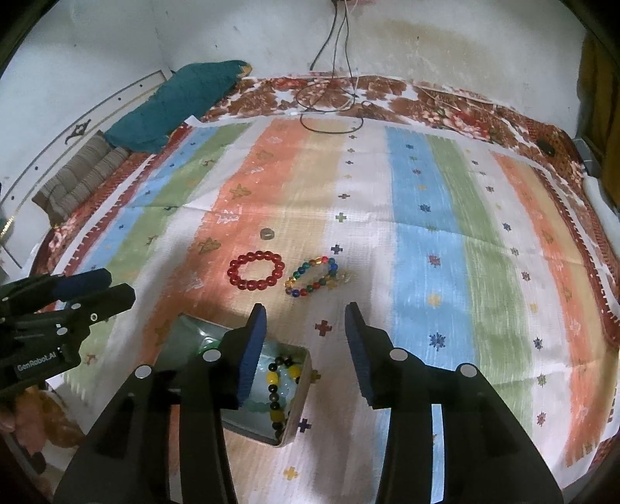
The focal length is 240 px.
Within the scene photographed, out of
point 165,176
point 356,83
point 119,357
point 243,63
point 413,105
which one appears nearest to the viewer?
point 119,357

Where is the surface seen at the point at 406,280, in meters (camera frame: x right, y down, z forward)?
(0.125, 0.035, 0.288)

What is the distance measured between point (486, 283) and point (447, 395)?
0.30 m

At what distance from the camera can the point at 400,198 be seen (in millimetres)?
384

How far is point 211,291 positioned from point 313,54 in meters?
0.96

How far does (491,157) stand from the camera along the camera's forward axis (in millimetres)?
484

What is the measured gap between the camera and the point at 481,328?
237mm

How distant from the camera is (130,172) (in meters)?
0.55

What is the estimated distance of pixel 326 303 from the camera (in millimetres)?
282

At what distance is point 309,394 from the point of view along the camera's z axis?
8.56 inches

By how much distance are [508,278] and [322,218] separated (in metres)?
0.32

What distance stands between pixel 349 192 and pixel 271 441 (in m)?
0.38

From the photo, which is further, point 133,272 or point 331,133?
point 331,133

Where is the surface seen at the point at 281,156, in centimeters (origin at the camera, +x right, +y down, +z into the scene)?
(-6.0, -21.0, 48.3)

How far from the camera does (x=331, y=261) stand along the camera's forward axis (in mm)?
316

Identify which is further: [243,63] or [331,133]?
[243,63]

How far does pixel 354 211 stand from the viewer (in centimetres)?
36.4

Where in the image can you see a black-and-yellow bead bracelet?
(281, 384)
